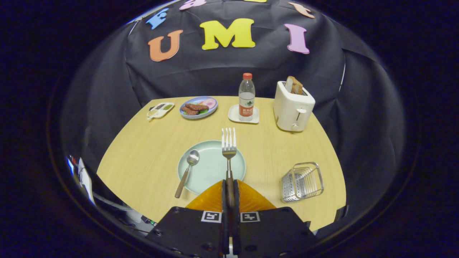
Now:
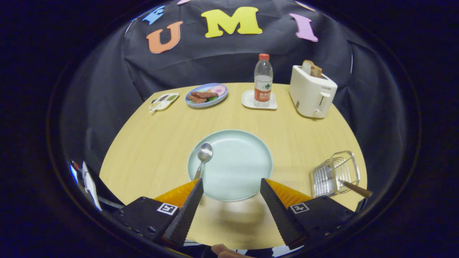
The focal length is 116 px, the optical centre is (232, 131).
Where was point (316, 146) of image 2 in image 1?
[290, 156]
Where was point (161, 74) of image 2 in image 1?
[159, 82]
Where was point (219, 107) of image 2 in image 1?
[209, 119]
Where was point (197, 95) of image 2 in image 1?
[190, 107]
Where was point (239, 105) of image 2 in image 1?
[226, 119]
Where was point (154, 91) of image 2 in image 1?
[152, 98]
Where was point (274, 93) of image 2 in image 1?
[259, 107]
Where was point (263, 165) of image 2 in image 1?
[239, 170]
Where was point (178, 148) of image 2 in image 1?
[171, 153]
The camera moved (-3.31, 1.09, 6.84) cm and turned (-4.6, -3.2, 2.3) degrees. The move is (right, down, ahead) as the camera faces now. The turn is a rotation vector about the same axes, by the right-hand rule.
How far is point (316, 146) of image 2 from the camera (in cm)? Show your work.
Match in image 1: (290, 156)
Lens distortion: too large to triangulate
Depth by eye ≈ 27.9 cm
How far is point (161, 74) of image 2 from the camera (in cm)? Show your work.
Match in image 1: (159, 82)
Lens distortion: too large to triangulate
Depth by eye ≈ 69.2 cm
